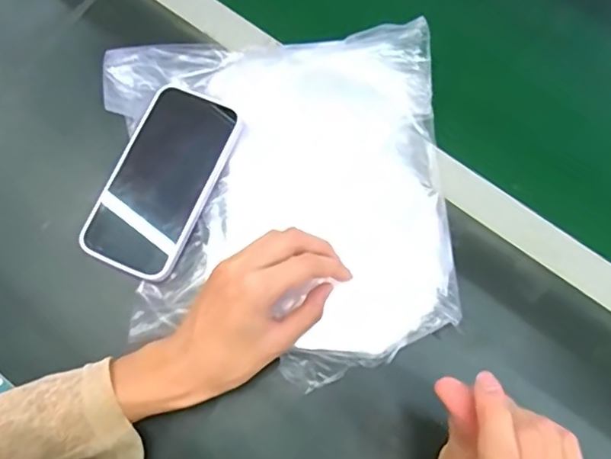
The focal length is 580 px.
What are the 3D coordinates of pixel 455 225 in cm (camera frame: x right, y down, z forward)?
(11.4, -0.3, 43.7)

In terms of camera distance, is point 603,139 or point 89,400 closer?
point 89,400

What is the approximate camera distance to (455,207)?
0.440 meters

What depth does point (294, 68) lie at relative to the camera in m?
0.451

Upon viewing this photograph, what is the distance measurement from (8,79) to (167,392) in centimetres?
31.3

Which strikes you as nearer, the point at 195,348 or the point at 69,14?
the point at 195,348

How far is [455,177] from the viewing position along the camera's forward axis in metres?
0.446

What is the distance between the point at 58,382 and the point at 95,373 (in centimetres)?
2.4

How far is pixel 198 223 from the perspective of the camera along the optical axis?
0.441 m

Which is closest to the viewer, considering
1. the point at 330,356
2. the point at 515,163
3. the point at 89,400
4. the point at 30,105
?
the point at 89,400

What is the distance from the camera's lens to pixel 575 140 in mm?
537

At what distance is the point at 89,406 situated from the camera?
1.194 ft

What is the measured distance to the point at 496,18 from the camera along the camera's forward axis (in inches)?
20.65

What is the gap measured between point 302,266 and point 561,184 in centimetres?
30.4

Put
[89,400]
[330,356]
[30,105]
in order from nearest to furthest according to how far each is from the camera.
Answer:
[89,400] → [330,356] → [30,105]

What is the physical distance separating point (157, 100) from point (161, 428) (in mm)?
250

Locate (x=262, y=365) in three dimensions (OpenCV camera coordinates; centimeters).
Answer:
(-2.9, 9.1, 38.6)

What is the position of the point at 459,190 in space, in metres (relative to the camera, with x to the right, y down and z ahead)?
(0.118, -0.030, 0.443)

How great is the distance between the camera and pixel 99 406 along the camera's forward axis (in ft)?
1.197

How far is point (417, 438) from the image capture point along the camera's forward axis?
1.333 feet

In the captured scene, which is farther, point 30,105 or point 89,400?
point 30,105

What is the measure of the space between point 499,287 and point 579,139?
200mm

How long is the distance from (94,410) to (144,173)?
0.180m
